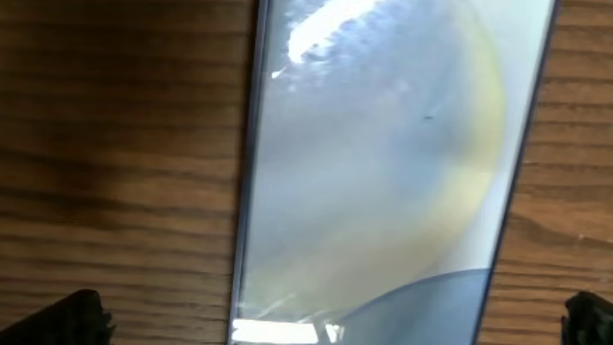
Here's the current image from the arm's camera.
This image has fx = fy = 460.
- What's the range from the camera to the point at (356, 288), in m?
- The camera is 0.128 m from the point at (356, 288).
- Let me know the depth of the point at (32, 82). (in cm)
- Its depth is about 10.6 cm.
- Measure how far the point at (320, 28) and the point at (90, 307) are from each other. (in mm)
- Around 75 mm.
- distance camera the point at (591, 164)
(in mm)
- It's about 141 mm away.
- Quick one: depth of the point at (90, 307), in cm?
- About 8.7 cm from the camera.
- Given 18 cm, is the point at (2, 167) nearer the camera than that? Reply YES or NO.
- YES.
